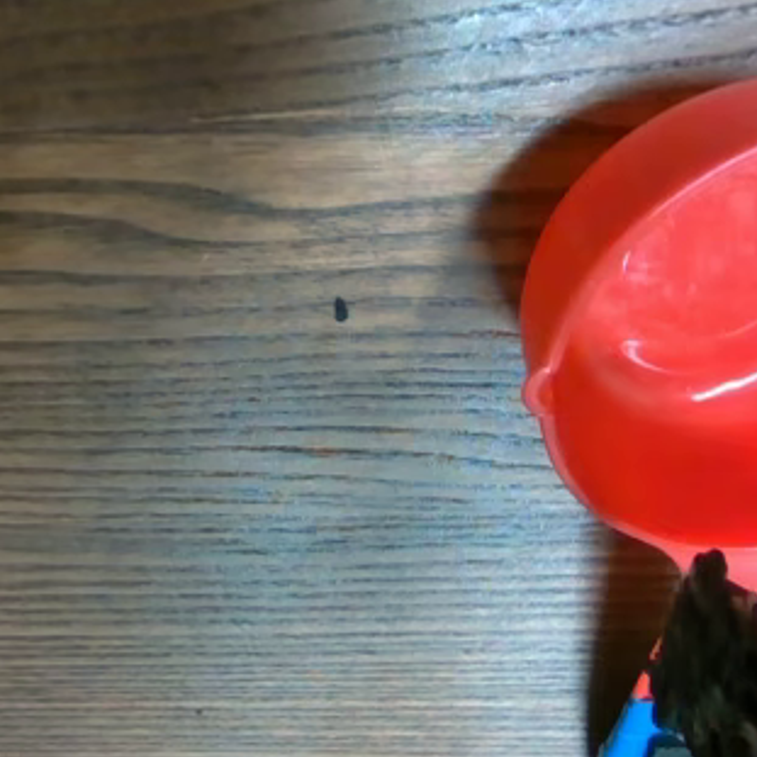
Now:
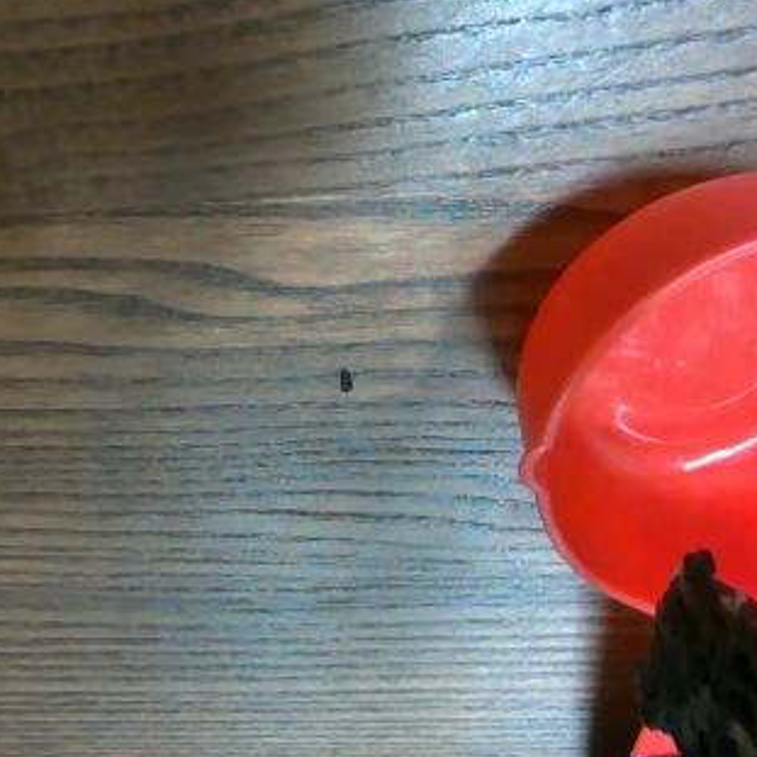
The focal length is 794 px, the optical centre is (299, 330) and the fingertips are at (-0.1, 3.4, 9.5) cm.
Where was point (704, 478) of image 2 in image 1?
[718, 411]
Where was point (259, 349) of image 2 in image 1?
[250, 276]
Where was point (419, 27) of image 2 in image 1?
out of view
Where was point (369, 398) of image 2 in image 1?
[365, 328]
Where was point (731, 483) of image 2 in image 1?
[746, 416]
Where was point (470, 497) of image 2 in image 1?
[471, 433]
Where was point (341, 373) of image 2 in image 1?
[336, 302]
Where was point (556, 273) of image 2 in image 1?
[560, 192]
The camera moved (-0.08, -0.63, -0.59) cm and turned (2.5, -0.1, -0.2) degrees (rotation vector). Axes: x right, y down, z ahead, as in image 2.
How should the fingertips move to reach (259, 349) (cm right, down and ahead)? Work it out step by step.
In image 1: (250, 276)
Lens distortion: small
Corrected for the turn = (250, 276) rotated by (-2.5, 0.1, 0.2) degrees = (252, 311)
Disparity in y = 311 - 349 = -38 px
Pixels from centre = 311 - 330 = -19 px
Depth = (focal length · move down - pixels from centre · move ahead) / disparity = (794 · (-0.63) - (-19) · (-0.59)) / (-38) = (-500.22 - 11.21) / (-38) = -511.43 / (-38) = 13.5 cm
Right of the camera = (x - centre x) · depth / focal length = (259 - 299) · 13.5 / 794 = -0.7 cm
Down from the camera = (y - centre y) · depth / focal length = (349 - 330) · 13.5 / 794 = 0.3 cm
From the fingertips = (right, down, depth) - fingertips = (-0.7, 0.3, 13.5) - (-0.1, 3.4, 9.5) = (-0.6, -3.1, 4.0) cm
Between the fingers? no
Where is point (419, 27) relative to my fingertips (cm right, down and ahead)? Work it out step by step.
In image 1: out of view, so can't triangulate
Depth by eye ≈ 11.2 cm
Right of the camera = (x - centre x) · depth / focal length = (419 - 299) · 11.2 / 794 = 1.7 cm
Down from the camera = (y - centre y) · depth / focal length = (27 - 330) · 11.2 / 794 = -4.3 cm
From the fingertips = (right, down, depth) - fingertips = (1.7, -4.3, 11.2) - (-0.1, 3.4, 9.5) = (1.8, -7.7, 1.7) cm
Between the fingers? no
